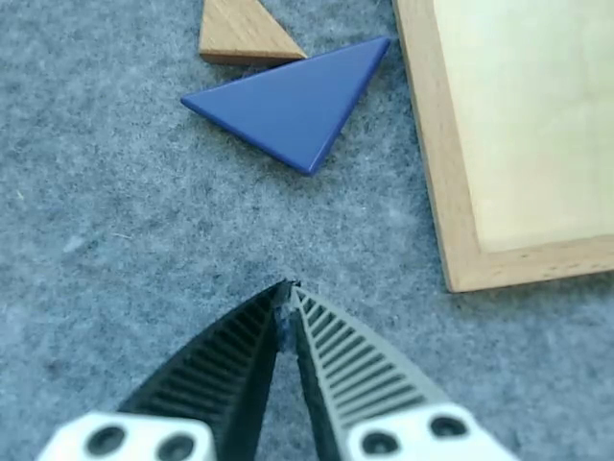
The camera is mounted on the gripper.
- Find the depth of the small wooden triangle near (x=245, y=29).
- 132 mm
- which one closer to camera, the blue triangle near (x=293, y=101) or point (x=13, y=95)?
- the blue triangle near (x=293, y=101)
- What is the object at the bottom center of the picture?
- It is a gripper with two ribbed fingers that meet at the tips.
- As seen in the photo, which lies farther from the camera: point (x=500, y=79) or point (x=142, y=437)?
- point (x=500, y=79)
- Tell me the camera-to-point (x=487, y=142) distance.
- 126 mm
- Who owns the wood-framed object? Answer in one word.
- Unknown
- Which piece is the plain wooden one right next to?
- The blue triangle
